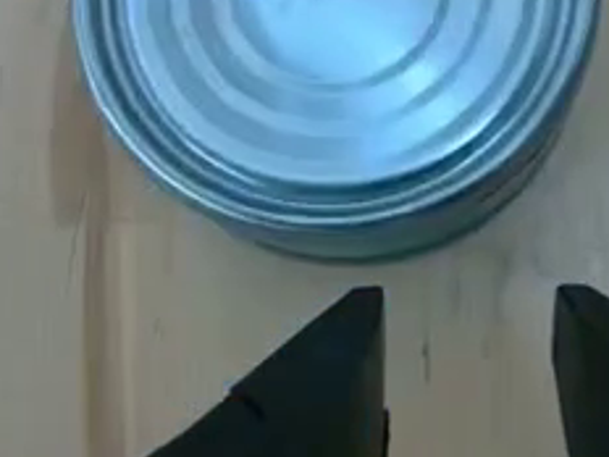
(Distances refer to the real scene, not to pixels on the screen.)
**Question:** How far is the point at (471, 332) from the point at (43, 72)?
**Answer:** ~0.095 m

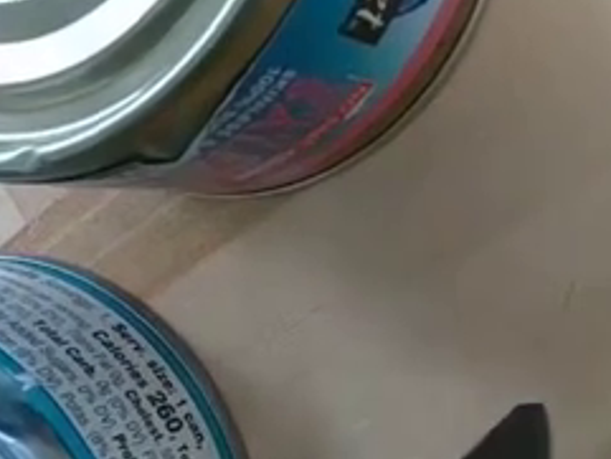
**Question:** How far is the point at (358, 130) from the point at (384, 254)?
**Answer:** ~0.019 m

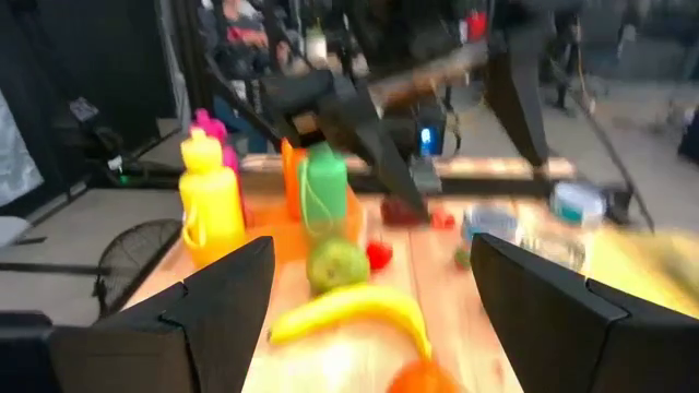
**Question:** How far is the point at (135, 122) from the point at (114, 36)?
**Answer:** ~0.706 m

